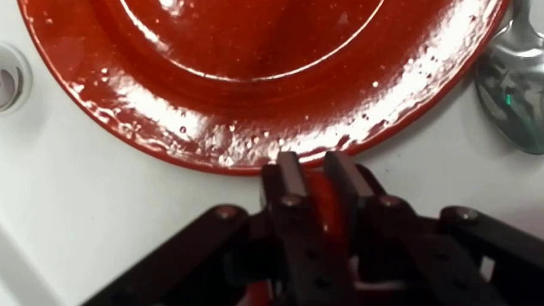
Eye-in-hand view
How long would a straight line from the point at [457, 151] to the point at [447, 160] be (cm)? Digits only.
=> 0.7
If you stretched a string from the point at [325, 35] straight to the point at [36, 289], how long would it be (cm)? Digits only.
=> 23.1
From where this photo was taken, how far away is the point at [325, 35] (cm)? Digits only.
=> 23.1
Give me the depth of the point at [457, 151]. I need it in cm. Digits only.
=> 23.7
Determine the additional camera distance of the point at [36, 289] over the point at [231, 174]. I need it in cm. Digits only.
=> 4.0
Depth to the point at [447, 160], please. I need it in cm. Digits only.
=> 23.8
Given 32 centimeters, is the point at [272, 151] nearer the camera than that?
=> Yep.
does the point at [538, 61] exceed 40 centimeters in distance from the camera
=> Nope.
